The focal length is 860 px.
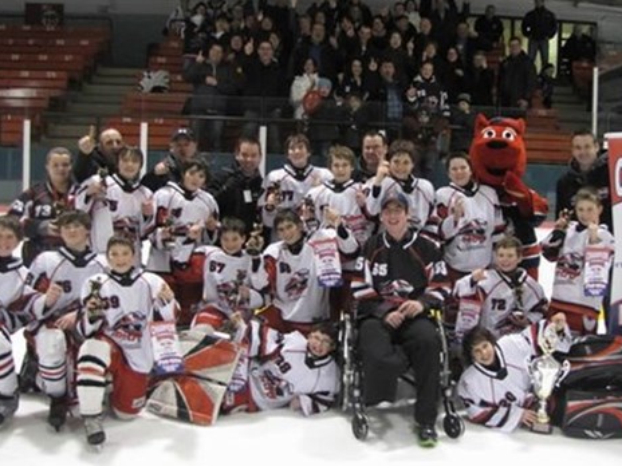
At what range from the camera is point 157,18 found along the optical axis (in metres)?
11.9

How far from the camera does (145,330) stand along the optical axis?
3366mm

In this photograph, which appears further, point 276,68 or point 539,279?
point 276,68

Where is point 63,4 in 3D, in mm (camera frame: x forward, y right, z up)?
(12073, -3412, 3156)

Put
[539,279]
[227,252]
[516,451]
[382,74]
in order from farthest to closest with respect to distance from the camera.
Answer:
[382,74], [539,279], [227,252], [516,451]

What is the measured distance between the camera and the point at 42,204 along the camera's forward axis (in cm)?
399

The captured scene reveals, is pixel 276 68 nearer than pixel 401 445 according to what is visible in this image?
No

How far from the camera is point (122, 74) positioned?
35.7ft

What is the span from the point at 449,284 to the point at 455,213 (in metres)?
0.35

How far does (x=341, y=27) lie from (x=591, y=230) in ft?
17.7

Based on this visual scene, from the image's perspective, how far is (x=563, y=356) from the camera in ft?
11.5

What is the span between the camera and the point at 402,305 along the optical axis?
348cm

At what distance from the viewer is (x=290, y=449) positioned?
316 centimetres

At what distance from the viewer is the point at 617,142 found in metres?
3.71

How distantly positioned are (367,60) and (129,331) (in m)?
4.73

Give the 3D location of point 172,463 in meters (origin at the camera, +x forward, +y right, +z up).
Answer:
(3.00, -0.48, -0.80)

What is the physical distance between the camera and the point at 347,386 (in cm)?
337

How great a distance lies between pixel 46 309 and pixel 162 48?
812 cm

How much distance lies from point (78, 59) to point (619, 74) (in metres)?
6.87

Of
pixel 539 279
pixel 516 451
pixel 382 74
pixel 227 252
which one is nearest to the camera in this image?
pixel 516 451

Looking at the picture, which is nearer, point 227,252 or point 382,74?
point 227,252

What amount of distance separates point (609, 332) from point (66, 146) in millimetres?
3064

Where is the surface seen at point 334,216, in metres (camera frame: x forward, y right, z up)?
(3.73, 0.10, 0.07)
